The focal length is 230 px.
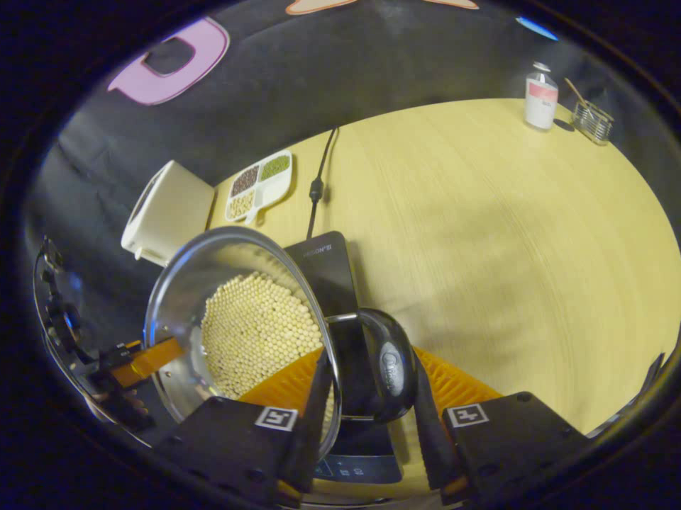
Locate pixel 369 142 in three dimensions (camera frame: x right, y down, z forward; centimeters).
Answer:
(4.9, -24.1, 37.5)

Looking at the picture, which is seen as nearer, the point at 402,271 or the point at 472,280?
the point at 472,280

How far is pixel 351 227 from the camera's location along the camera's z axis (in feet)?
1.009

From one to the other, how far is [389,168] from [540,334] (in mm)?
333

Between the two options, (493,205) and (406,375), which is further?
(493,205)

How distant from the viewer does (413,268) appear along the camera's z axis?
0.251 meters

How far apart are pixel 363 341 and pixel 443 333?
9.5 centimetres

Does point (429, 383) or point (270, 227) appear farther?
point (270, 227)

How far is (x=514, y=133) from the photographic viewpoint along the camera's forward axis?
26.6 cm

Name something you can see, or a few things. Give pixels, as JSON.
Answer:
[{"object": "bottle", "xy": [539, 95]}, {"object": "wire holder", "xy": [591, 120]}]

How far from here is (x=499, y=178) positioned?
24.9 cm

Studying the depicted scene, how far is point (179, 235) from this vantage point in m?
0.339

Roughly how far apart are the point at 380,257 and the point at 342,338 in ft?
0.424

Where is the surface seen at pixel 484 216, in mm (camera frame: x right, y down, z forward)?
(179, -57, 239)

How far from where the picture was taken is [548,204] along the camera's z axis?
0.204 metres

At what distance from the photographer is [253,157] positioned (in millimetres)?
452

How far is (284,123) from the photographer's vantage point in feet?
1.262

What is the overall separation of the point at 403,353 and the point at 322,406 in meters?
0.054
